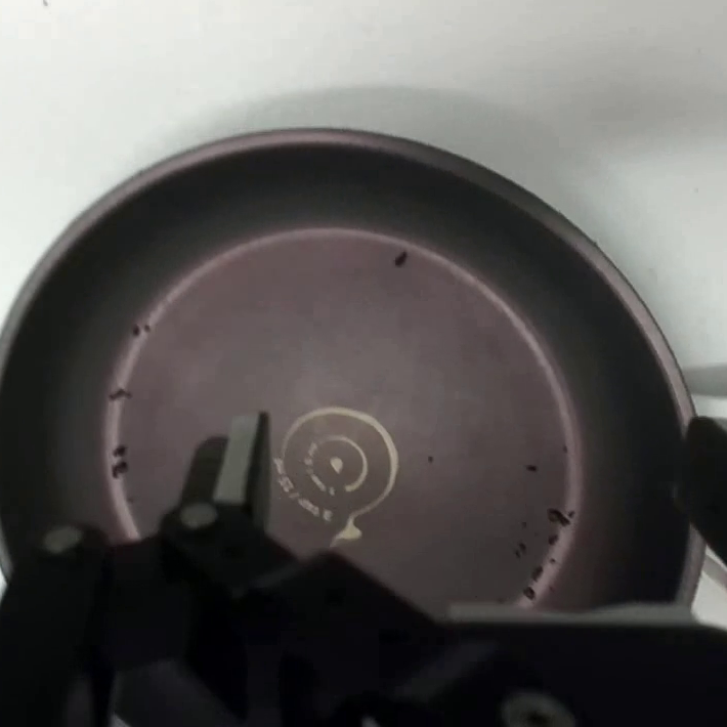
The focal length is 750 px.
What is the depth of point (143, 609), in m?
0.109
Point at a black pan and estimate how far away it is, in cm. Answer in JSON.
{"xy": [317, 278], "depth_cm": 35.9}
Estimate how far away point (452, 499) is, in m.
0.373
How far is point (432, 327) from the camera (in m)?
0.356
